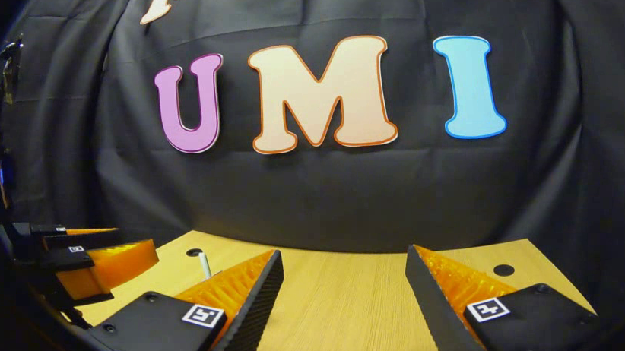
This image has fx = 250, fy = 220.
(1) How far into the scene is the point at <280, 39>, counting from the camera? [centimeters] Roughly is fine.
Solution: About 56 cm.
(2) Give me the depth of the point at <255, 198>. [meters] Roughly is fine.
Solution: About 0.71 m.
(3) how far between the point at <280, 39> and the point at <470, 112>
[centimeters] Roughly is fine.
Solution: Around 55 cm, point to point.
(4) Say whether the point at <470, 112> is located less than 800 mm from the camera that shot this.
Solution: yes
